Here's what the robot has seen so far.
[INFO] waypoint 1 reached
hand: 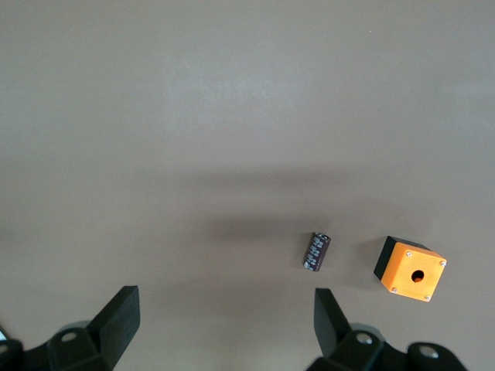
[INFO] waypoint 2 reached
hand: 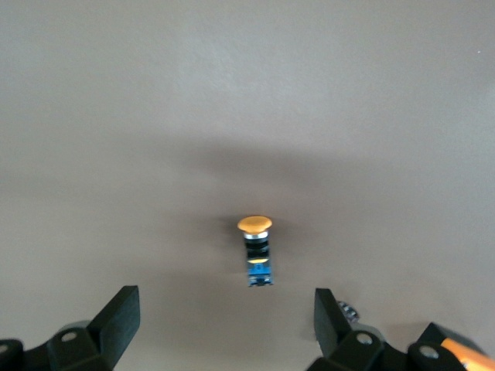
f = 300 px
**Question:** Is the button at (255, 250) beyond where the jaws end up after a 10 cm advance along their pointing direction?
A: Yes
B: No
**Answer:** A

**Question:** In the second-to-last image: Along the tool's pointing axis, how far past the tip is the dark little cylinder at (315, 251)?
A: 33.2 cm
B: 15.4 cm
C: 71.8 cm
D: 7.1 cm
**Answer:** A

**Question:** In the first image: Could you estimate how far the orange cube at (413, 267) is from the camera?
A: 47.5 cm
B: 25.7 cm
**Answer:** A

